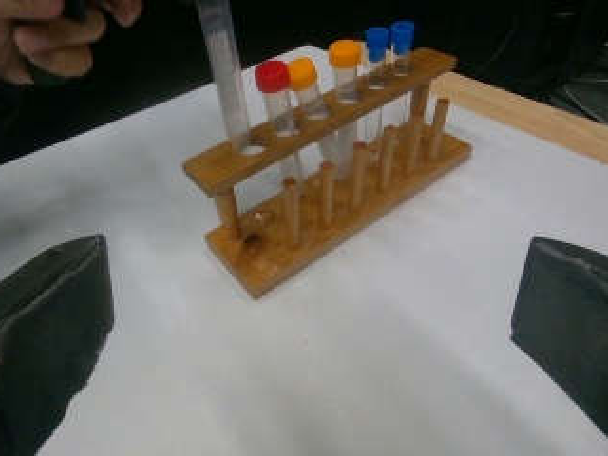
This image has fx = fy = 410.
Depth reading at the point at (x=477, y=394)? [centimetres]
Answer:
23.7
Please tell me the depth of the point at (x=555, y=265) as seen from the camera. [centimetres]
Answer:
7.9
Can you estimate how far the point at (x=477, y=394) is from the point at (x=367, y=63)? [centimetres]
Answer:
23.8
